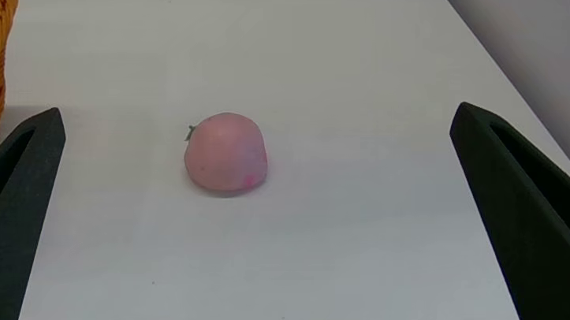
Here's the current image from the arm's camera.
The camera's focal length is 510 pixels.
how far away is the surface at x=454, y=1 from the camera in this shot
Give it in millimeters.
I'd say 708 mm.
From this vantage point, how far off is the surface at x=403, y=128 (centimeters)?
It's roughly 44 cm from the lens.
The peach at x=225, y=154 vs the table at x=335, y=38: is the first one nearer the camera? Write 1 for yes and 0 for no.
1
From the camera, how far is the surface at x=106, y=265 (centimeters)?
Maybe 31 cm.
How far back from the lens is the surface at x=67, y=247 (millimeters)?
313 mm.
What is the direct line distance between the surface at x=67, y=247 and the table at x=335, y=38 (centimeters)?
36 cm
